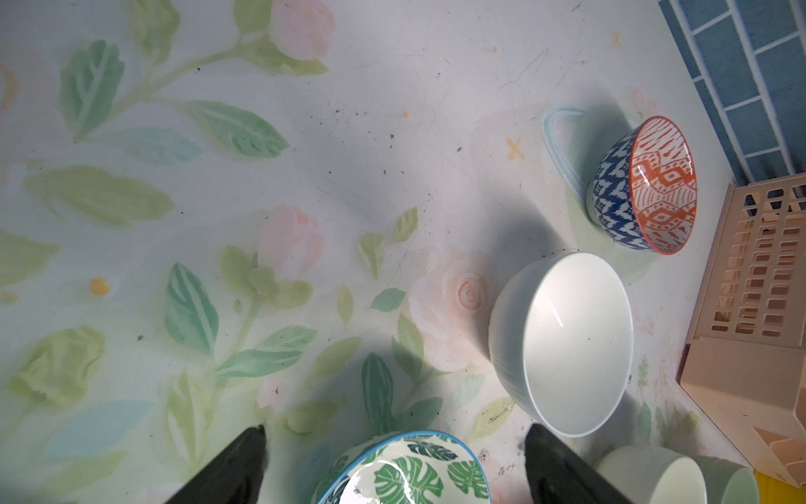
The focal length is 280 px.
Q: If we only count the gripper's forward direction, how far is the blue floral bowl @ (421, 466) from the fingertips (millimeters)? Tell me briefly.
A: Roughly 56 mm ahead of the tips.
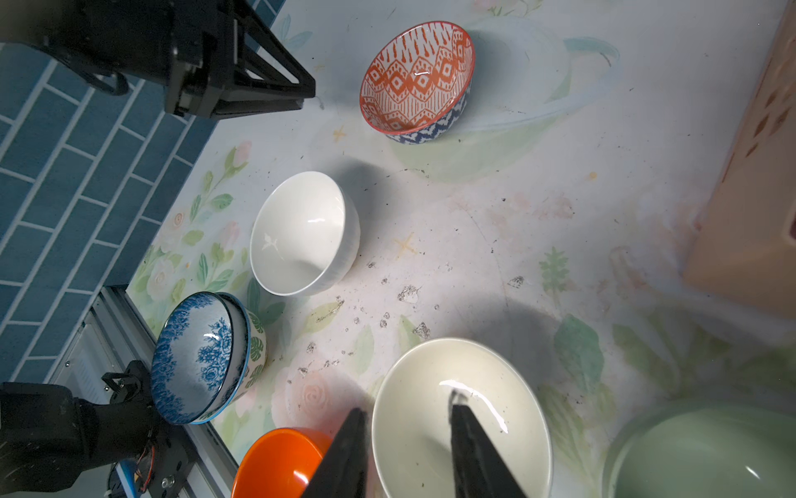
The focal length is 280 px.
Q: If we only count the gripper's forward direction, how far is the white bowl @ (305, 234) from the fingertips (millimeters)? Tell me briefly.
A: Roughly 233 mm ahead of the tips.
